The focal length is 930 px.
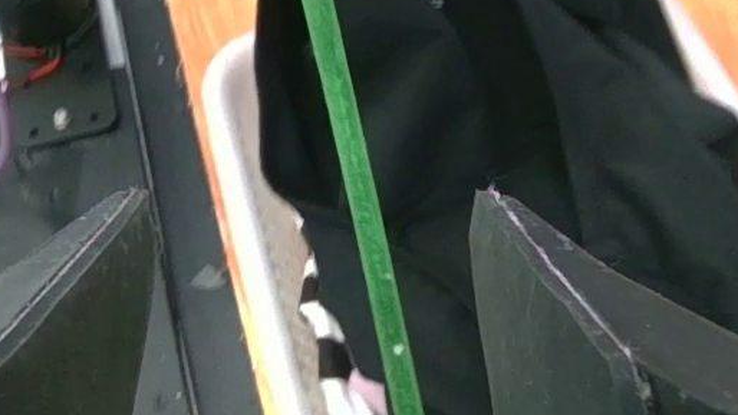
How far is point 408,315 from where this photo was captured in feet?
1.230

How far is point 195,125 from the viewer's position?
24.03 inches

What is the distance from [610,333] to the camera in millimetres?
89

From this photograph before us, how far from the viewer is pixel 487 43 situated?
35.5 centimetres

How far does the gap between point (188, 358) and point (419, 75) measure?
0.267 m

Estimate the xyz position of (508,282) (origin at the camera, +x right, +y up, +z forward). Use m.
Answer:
(0.018, -0.009, 0.121)

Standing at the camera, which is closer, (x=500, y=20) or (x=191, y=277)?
(x=500, y=20)

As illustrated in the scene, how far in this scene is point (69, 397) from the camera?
0.329 feet

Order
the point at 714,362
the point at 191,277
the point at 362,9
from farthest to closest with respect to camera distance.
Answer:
1. the point at 191,277
2. the point at 362,9
3. the point at 714,362

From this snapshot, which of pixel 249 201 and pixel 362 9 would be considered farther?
pixel 249 201

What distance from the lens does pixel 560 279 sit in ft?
0.339

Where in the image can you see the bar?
(315, 20)

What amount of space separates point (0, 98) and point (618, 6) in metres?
0.384

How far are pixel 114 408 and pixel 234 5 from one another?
1.831 ft

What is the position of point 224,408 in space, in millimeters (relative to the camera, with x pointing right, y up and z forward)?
(-83, -112, 537)

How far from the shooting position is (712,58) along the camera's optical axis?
1.628ft

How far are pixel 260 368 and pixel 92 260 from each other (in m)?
0.441

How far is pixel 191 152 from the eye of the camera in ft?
1.977
